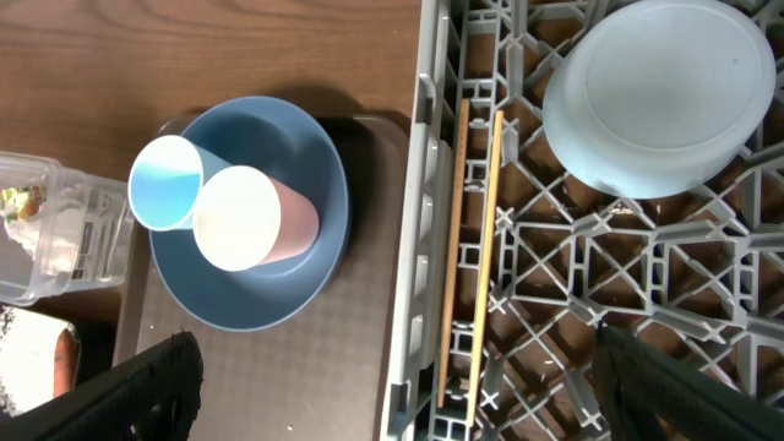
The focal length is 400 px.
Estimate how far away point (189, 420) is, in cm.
9.1
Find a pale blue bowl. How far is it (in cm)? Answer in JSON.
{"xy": [662, 91], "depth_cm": 21.1}
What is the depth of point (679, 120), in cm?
20.7
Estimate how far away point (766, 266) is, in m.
0.26
